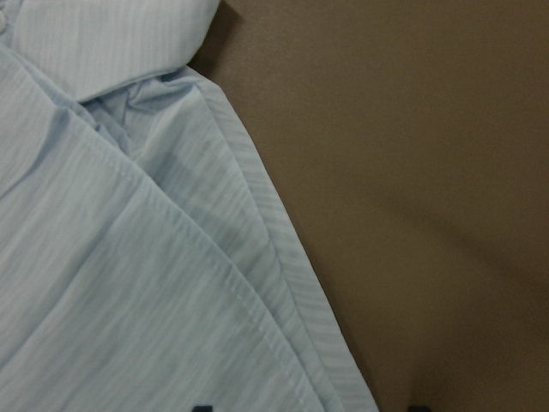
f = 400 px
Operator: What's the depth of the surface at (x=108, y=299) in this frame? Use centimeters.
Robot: 16.4cm, roughly.
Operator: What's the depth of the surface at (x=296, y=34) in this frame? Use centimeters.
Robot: 16.9cm, roughly.
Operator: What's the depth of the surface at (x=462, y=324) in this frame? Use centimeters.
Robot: 14.3cm, roughly.
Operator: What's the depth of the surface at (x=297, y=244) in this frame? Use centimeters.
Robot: 15.5cm, roughly.
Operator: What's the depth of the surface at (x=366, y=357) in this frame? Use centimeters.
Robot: 14.7cm, roughly.
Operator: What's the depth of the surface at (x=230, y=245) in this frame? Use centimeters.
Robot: 15.9cm, roughly.
